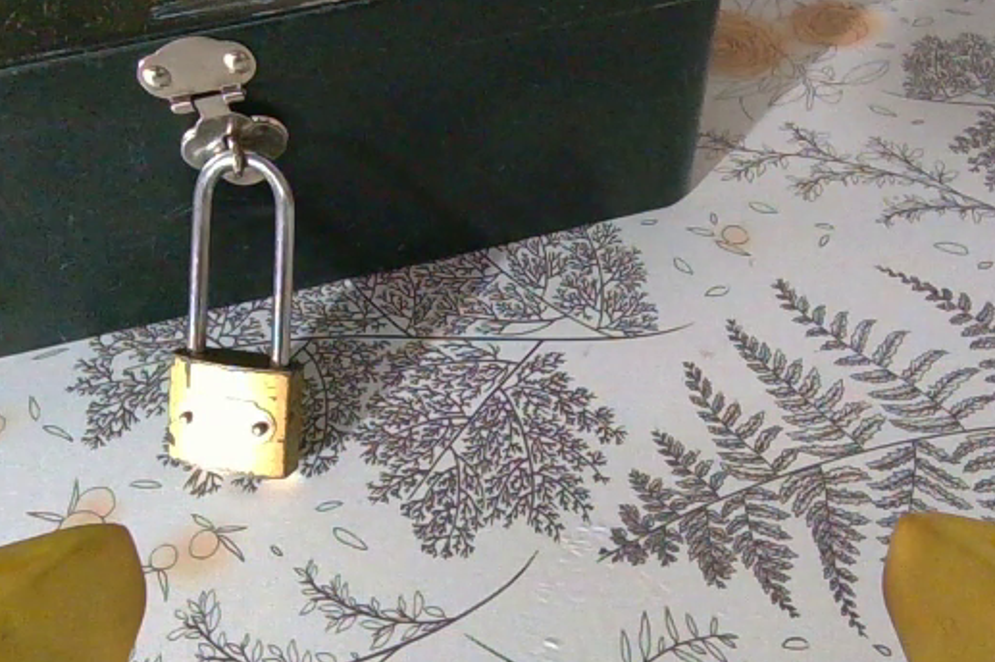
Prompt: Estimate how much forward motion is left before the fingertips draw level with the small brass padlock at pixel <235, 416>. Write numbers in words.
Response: three inches

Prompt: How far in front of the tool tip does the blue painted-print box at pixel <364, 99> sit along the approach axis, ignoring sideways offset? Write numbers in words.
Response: four inches

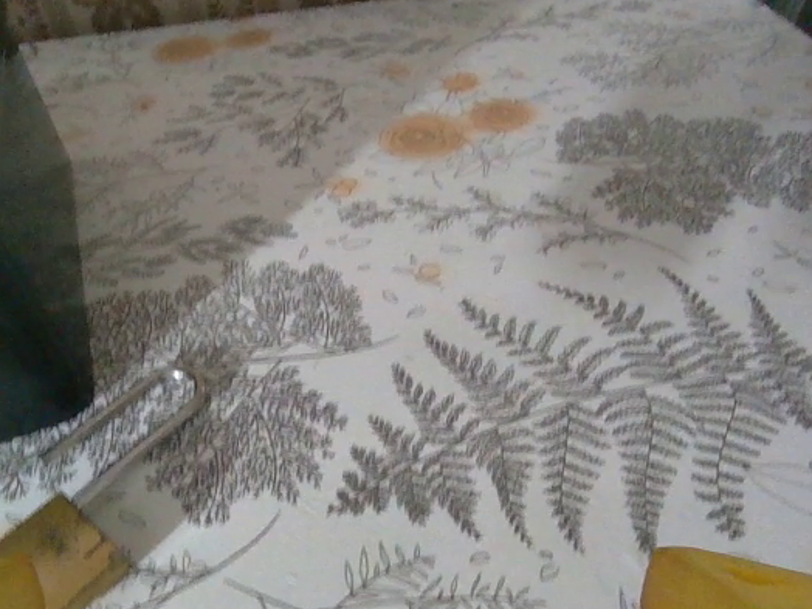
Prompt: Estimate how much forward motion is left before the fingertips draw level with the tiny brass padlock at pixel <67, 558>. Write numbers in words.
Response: two inches

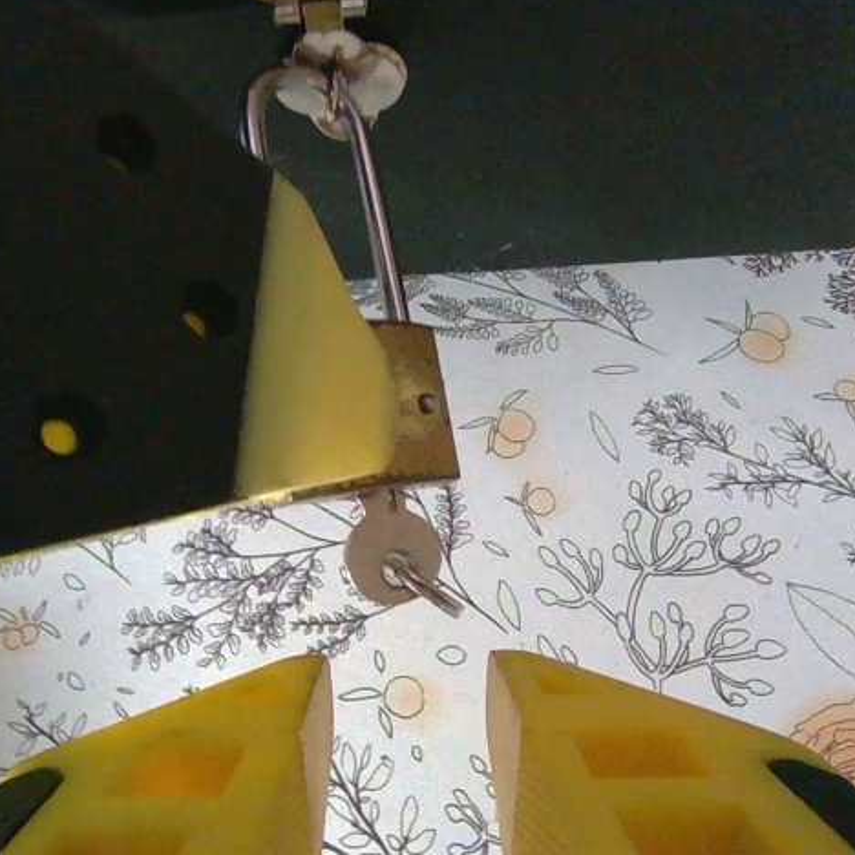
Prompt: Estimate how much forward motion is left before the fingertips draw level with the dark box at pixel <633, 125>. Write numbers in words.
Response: three inches

